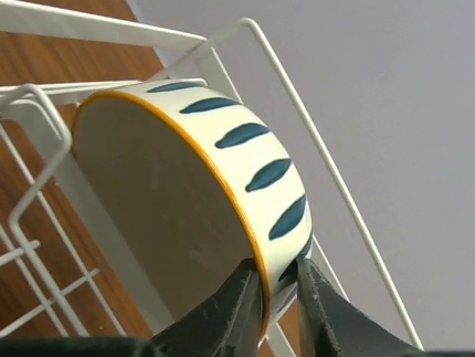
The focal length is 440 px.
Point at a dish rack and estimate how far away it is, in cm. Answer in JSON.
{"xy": [27, 105], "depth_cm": 15.4}
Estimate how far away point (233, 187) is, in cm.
13.0
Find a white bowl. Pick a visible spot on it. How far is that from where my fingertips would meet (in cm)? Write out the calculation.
Where the fingertips would meet: pixel (276, 264), depth ≈ 14.9 cm
White bowl: pixel (194, 180), depth ≈ 14.7 cm
Ahead = object depth − fingertip depth = 14.7 − 14.9 = -0.2 cm
Right of the fingertips ≈ -2.8 cm
Down from the fingertips ≈ -2.9 cm
Straight-line distance = √(ahead² + right² + down²) = √((-0.2)² + (-2.8)² + (-2.9)²) = 4.0 cm
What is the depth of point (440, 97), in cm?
39.9
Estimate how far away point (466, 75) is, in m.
0.388
